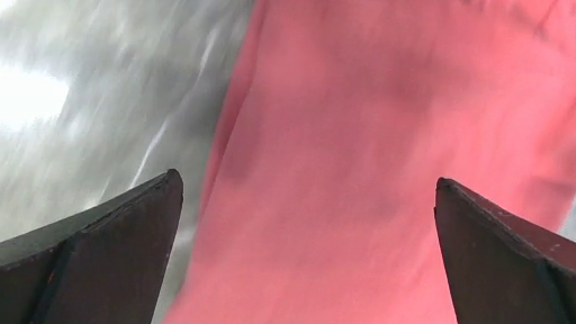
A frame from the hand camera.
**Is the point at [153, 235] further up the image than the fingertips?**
No

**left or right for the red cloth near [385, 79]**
Right

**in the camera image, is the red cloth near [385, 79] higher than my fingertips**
Yes

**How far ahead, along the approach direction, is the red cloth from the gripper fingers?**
Approximately 3.2 inches

